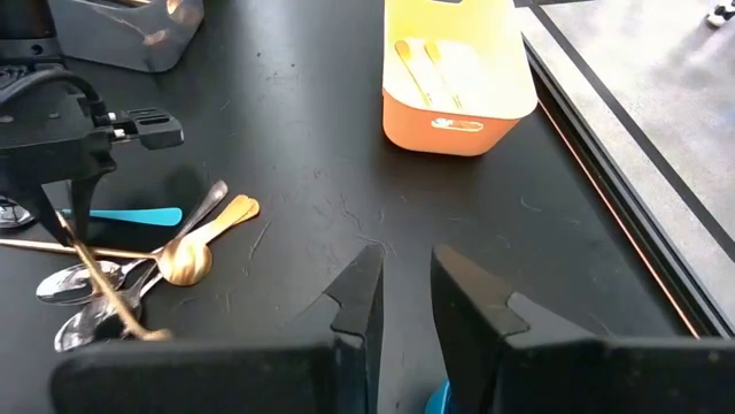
I'm trying to figure out how much farther back the surface at (216, 64) is than the surface at (542, 300). Any idea? Round it. 4 inches
Is the surface at (649, 106) at a shallower depth than the surface at (265, 263)? no
Need depth of the surface at (278, 257) from the camera. Round it. 13 inches
Please give distance of the surface at (216, 64) from the surface at (278, 257). Round it. 10 inches
Is the surface at (360, 315) more than 1 inch from where the picture was taken? yes
I want to know how far the surface at (175, 85) is from the camera. Round it. 17 inches
